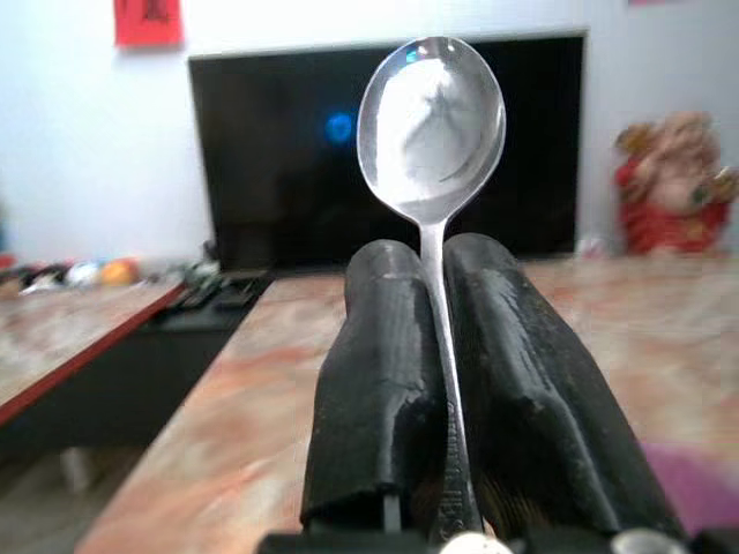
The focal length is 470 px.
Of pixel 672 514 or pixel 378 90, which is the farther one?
pixel 378 90

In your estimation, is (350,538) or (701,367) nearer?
(350,538)

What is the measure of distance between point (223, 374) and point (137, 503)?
204mm

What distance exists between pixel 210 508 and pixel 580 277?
0.802 m

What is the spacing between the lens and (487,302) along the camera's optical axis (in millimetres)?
70

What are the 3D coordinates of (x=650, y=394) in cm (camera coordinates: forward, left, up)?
(46.4, -28.4, -12.1)

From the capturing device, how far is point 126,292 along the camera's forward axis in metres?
0.929

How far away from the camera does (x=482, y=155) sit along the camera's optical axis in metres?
0.118

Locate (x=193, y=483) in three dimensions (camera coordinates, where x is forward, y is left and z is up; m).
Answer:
(0.360, 0.135, -0.163)

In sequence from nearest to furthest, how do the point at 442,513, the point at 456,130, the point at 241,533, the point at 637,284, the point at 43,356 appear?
1. the point at 442,513
2. the point at 456,130
3. the point at 241,533
4. the point at 43,356
5. the point at 637,284

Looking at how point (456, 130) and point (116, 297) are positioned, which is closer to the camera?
point (456, 130)

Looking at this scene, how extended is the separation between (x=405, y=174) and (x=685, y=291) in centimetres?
90.2

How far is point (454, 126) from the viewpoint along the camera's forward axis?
11.8 centimetres

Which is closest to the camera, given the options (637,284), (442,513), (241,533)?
(442,513)

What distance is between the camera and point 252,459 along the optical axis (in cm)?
38.6

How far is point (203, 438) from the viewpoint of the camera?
420mm

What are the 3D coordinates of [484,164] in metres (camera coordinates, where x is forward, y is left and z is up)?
(0.120, -0.030, 0.028)

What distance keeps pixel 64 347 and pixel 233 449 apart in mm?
381

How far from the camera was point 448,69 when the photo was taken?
0.392 ft

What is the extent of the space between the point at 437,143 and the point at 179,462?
0.372m

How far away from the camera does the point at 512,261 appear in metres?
0.097

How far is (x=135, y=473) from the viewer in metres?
0.373

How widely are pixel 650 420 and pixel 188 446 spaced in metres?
0.414
